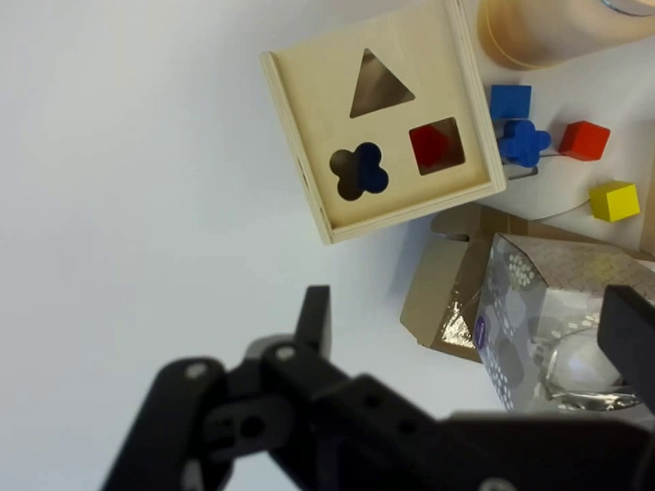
- Give me the range from the camera to the spot at (339, 45). Reply in plain English.
- It's 13.6 in away.
- Can you tell how far the tissue box near (543, 327) is from the camera? Reply in plain English.
- I'd say 12.3 in.
- For the small red-orange block near (586, 140) and the spot at (348, 55), whose distance to the camera is larger? Reply in plain English.
- Probably the small red-orange block near (586, 140).
- Tell me how far into the scene the spot at (507, 44) sits, measured from the camera. Reply in plain English.
- It's roughly 15.4 in from the lens.
- How far does the camera sit from the spot at (646, 136)? Reply in plain English.
- Somewhere near 18.4 in.
- what is distance of the spot at (230, 377) to the camera
Reply in plain English.
- Its depth is about 4.5 in.
- How far back from the lens is the spot at (244, 95)? Reply in plain English.
- Maybe 19.0 in.
